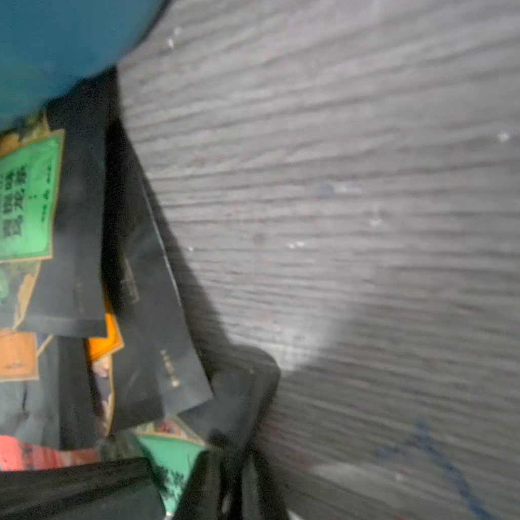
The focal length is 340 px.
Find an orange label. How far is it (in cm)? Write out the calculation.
Pixel: (13, 344)
Edges: (14, 330), (16, 380)
Span in the image = √((16 − 14)² + (380 − 330)²) = 50 px
True span ≈ 1.8 cm
Depth = focal length × true span / span in the image = 340 × 1.8 / 50 = 12.2 cm
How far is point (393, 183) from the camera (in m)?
0.063
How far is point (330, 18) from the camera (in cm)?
6.2
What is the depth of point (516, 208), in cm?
5.4
